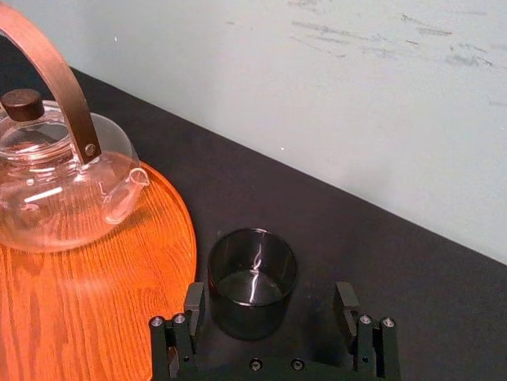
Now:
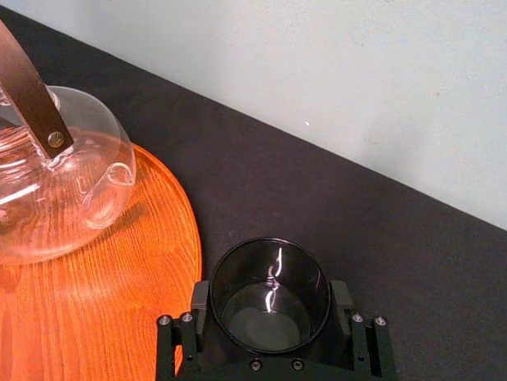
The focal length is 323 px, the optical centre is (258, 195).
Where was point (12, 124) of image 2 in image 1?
[52, 139]
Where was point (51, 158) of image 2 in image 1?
[85, 164]
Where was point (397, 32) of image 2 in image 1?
[348, 80]
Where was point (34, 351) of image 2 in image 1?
[58, 320]
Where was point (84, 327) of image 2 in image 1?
[99, 302]
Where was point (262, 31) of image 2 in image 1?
[248, 74]
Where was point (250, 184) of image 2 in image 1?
[235, 195]
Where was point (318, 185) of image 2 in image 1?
[291, 197]
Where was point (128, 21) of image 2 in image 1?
[133, 59]
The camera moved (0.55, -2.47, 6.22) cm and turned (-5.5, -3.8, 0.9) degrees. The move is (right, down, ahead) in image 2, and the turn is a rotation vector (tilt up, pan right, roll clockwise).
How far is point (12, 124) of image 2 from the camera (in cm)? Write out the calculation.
Same point in image 1: (52, 139)
Lens distortion: small
With the camera's turn undone = (52, 139) rotated by (5.5, 3.8, -0.9) degrees = (76, 112)
Shift in x = 76 - 12 = 64 px
Pixels from centre = 76 - 258 = -182 px
Depth = (focal length * move right - pixels from centre * move ahead) / shift = (323 * 0.55 - (-182) * 6.22) / 64 = (177.65 - (-1132.04)) / 64 = 1309.69 / 64 = 20.5 cm
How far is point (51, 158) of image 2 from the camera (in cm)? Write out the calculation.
Same point in image 1: (85, 164)
Lens distortion: small
With the camera's turn undone = (85, 164) rotated by (5.5, 3.8, -0.9) degrees = (109, 136)
Shift in x = 109 - 51 = 58 px
Pixels from centre = 109 - 258 = -149 px
Depth = (focal length * move right - pixels from centre * move ahead) / shift = (323 * 0.55 - (-149) * 6.22) / 58 = (177.65 - (-926.78)) / 58 = 1104.43 / 58 = 19.0 cm
